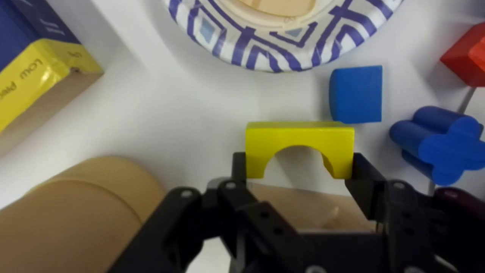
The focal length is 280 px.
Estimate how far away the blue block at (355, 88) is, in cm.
17.5
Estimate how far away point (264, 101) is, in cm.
20.0
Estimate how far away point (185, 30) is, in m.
0.155
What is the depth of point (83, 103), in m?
0.208
